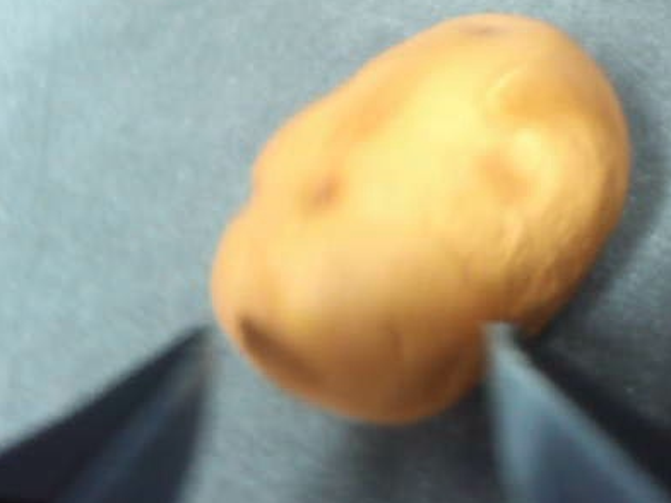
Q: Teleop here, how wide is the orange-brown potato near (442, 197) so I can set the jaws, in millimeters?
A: 81 millimeters.
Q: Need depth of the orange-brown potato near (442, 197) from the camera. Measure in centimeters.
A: 12.2 centimeters.
